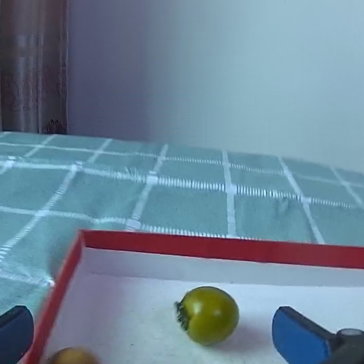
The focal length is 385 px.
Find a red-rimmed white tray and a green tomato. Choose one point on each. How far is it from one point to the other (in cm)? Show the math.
Red-rimmed white tray: pixel (268, 252), depth ≈ 26.9 cm
Green tomato: pixel (209, 314), depth ≈ 20.4 cm
Difference across the image ≈ 6.0 cm
Depth difference = 26.9 - 20.4 = 6.5 cm
Total distance = sqrt(difference across the image^2 + depth difference^2) = sqrt(6.0^2 + 6.5^2) = 8.8 cm
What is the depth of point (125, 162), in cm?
49.5
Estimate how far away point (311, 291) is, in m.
0.27
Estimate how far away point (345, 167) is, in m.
0.99
